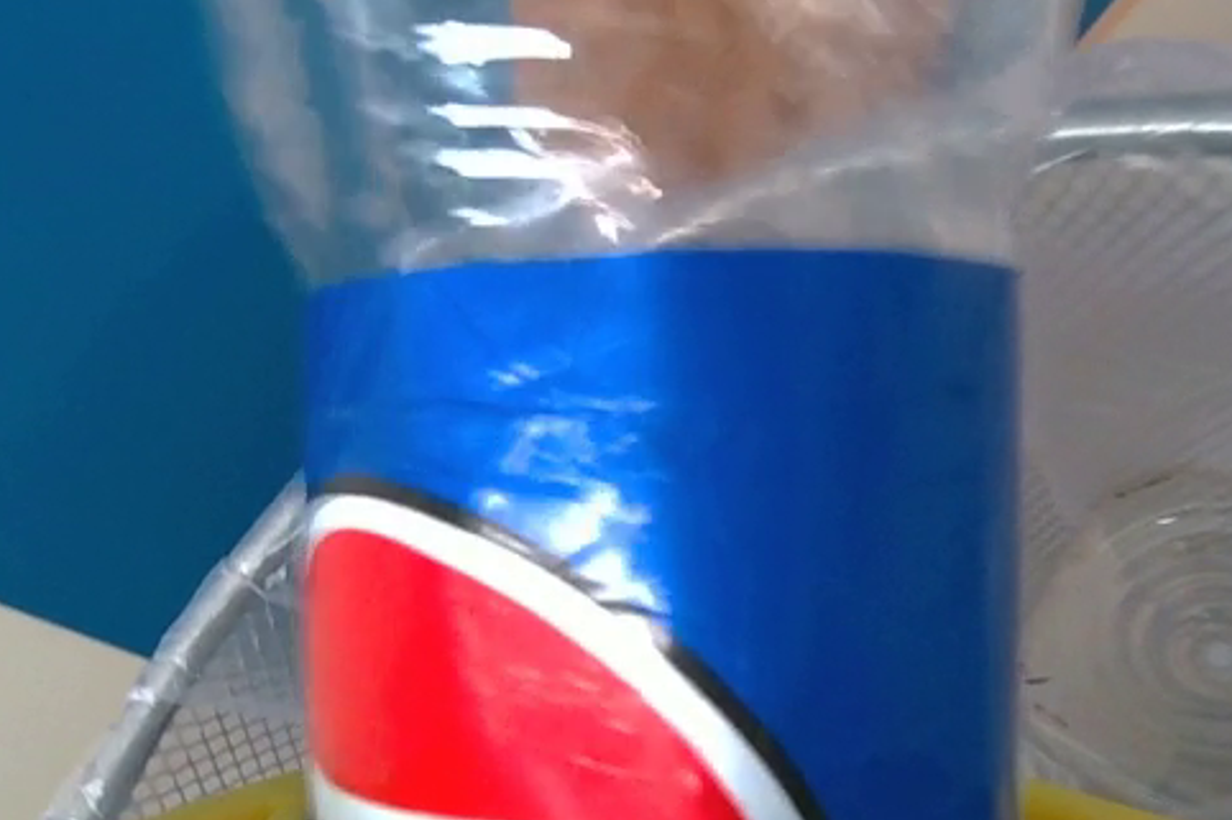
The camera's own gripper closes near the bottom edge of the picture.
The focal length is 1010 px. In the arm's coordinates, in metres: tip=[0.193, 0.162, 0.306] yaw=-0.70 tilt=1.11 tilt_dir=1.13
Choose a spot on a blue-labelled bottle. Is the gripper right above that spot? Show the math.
Blue-labelled bottle: at (660, 468)
Going straight down, the gripper lands at: (639, 814)
Offset right in the image: about 0.024 m
Offset up in the image: about 0.006 m
Image right, in the arm's axes = (cos(yaw), sin(yaw)) = (cos(-0.70), sin(-0.70)) = (0.765, -0.644)
Image up, in the arm's axes = (-sin(yaw), cos(yaw)) = (0.644, 0.765)
Move = offset right * image right + offset up * image up = 0.024 * (0.765, -0.644) + 0.006 * (0.644, 0.765) = (0.022, -0.011) m
New position = tip + move = (0.193, 0.162) + (0.022, -0.011) = (0.215, 0.151) m
Length of the move = sqrt(0.022^2 + (-0.011)^2) = 0.025 m
Lined up (within 0.02 m)? 0.025 >= 0.02, so no
